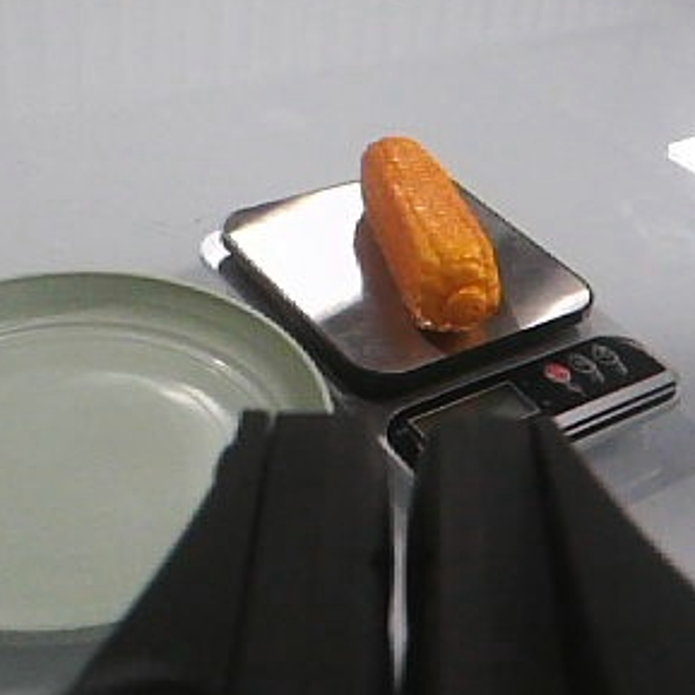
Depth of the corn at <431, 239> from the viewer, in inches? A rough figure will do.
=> 20 in
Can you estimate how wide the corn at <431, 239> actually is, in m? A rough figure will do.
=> 0.04 m
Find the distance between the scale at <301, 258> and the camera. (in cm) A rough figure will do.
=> 54 cm
